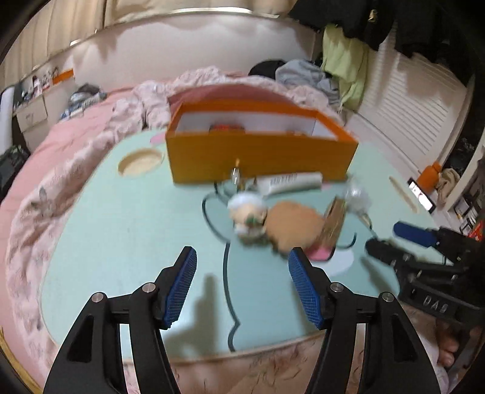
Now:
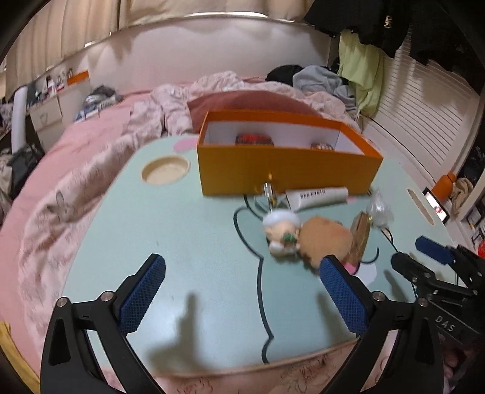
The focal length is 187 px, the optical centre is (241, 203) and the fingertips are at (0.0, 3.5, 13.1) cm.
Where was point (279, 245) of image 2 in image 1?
[244, 227]
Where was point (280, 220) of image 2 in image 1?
[245, 203]
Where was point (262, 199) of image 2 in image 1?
[231, 185]
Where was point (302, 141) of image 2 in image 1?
[277, 130]
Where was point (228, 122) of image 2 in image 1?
[202, 113]
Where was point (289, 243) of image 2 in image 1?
[254, 226]
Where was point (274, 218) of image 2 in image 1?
[239, 201]
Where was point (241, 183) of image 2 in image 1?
[211, 171]
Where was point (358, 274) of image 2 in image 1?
[331, 260]
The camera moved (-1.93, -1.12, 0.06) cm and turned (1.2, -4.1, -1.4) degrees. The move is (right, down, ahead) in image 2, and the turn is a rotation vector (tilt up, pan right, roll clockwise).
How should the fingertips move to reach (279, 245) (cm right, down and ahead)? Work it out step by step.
In image 1: (244, 227)
Lens distortion: too large to triangulate
Estimated depth ~ 15.1 cm
Right of the camera ~ 3.2 cm
Down from the camera ~ 3.5 cm
Offset = (right, down, depth) - fingertips = (3.2, 3.5, 15.1) - (0.0, 3.5, 13.1) = (3.2, 0.0, 2.0) cm
If I closed now, would that point be between the fingertips? no
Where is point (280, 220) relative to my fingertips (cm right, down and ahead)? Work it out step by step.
In image 1: (245, 203)
Lens distortion: small
Corrected for the turn = (245, 203) rotated by (-1.2, 4.1, 1.4) degrees = (258, 207)
Parallax in x = 258 - 280 = -22 px
Pixels from centre = 258 - 241 = 17 px
Depth = (focal length * move right - pixels from centre * move ahead) / parallax = (187 * (-1.93) - 17 * 0.06) / (-22) = (-360.91 - 1.02) / (-22) = -361.93 / (-22) = 16.5 cm
Right of the camera = (x - centre x) * depth / focal length = (280 - 241) * 16.5 / 187 = 3.4 cm
Down from the camera = (y - centre y) * depth / focal length = (220 - 203) * 16.5 / 187 = 1.5 cm
Offset = (right, down, depth) - fingertips = (3.4, 1.5, 16.5) - (0.0, 3.5, 13.1) = (3.4, -2.0, 3.4) cm
If I closed now, would that point be between the fingertips? no
